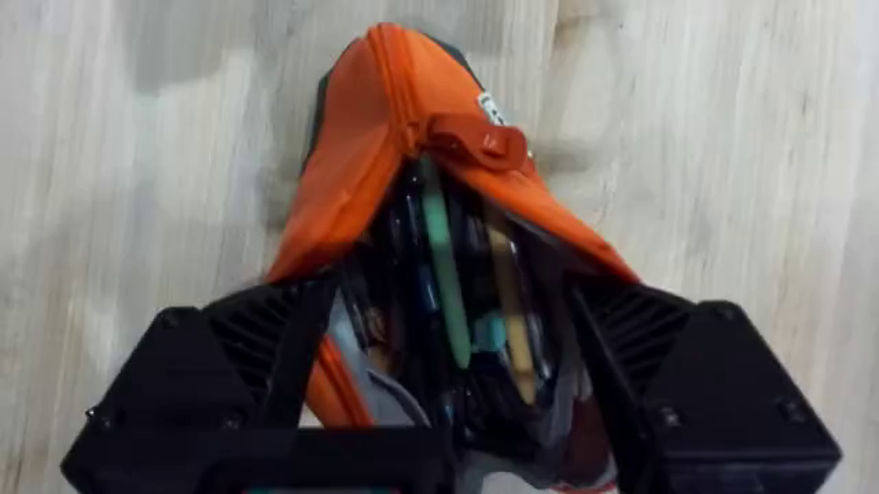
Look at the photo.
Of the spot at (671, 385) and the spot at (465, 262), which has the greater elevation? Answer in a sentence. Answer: The one that's higher is the spot at (671, 385).
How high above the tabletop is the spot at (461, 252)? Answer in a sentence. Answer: Relative to the tabletop, the height of the spot at (461, 252) is 107 mm.
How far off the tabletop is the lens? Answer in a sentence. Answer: The lens's height over the tabletop is 269 mm.
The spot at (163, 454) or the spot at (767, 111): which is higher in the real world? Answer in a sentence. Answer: The one that's higher is the spot at (163, 454).
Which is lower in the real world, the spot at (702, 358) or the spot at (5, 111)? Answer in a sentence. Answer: Of the spot at (702, 358) and the spot at (5, 111), the spot at (5, 111) is lower.
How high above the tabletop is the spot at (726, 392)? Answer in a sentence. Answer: Measured up from the tabletop, the spot at (726, 392) is at 182 mm.
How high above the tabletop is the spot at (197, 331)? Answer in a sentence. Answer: Relative to the tabletop, the height of the spot at (197, 331) is 159 mm.
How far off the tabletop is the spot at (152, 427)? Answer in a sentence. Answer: The spot at (152, 427) is 182 mm above the tabletop.
